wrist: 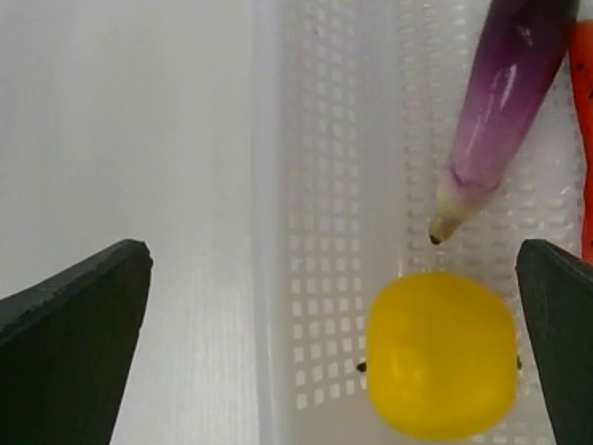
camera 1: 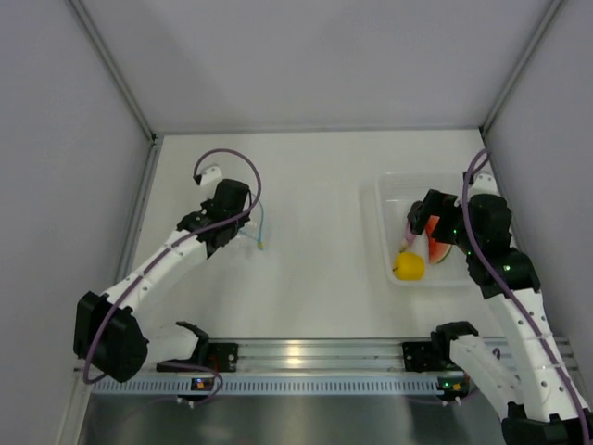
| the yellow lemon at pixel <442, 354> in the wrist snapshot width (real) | 7.0 cm |
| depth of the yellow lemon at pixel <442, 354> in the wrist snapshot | 28.2 cm |
